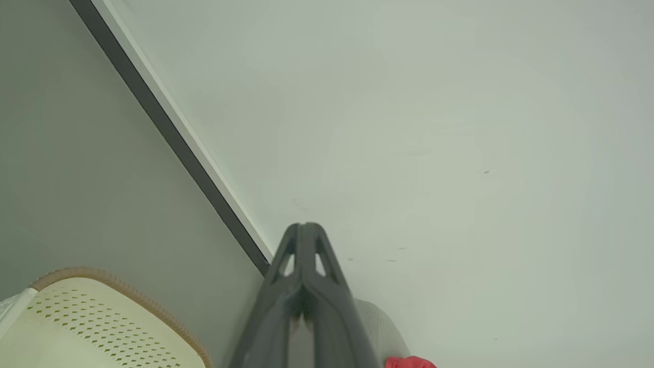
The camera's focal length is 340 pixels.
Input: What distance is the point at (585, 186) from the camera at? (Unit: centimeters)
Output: ~68.0 centimeters
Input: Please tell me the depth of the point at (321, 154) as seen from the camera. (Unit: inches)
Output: ~26.9 inches
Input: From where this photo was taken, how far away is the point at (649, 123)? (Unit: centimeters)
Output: ~60.7 centimeters
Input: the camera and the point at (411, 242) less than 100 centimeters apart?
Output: yes
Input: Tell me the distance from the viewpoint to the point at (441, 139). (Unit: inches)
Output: ~25.8 inches
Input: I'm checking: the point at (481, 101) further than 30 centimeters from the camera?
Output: yes
